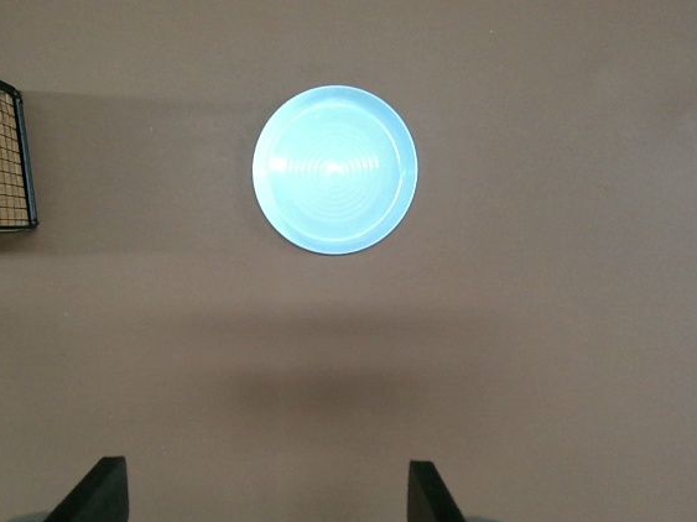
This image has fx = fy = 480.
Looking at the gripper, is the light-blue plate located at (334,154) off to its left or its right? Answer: Right.
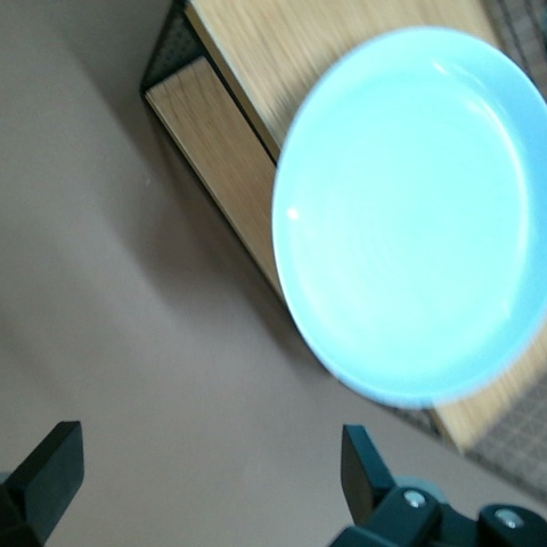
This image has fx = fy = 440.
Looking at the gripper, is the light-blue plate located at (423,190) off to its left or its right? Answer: Right.
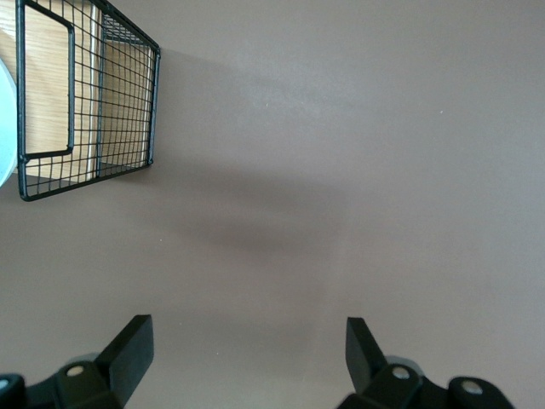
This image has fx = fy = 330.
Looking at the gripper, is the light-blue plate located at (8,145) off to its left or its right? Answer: Left.
